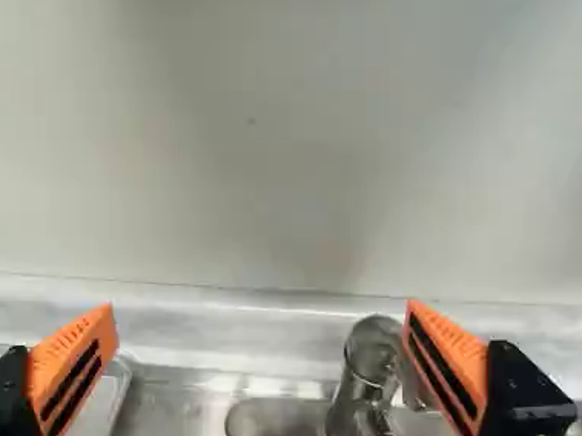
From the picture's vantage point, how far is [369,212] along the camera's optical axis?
330 mm

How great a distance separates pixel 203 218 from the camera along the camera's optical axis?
34.1 cm

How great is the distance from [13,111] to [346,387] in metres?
0.347

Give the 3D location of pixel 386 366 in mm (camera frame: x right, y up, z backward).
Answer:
(67, -106, -265)

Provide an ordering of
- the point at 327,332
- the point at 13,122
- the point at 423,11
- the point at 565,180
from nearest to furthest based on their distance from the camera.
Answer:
1. the point at 423,11
2. the point at 13,122
3. the point at 565,180
4. the point at 327,332

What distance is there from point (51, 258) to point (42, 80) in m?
0.217

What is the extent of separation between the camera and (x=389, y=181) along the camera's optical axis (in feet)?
1.009

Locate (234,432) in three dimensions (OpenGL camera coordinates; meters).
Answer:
(-0.061, -0.229, -0.381)

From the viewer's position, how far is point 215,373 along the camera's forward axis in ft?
1.414

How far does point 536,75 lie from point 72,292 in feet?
1.536

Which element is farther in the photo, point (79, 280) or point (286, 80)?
point (79, 280)

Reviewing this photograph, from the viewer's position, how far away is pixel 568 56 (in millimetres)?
241

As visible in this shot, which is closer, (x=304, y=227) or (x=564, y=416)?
(x=564, y=416)

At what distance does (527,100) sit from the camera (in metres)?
0.261

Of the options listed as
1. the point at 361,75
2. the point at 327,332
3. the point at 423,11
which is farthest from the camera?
the point at 327,332

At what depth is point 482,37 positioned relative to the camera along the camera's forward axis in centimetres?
23.5

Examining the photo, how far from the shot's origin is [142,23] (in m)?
0.229

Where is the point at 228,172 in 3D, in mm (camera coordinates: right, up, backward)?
(-53, 37, -305)

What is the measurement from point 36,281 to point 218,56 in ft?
1.154

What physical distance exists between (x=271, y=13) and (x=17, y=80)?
19.2cm

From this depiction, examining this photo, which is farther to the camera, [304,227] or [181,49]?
[304,227]

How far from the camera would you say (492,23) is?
0.230 metres

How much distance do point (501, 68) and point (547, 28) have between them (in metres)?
0.029
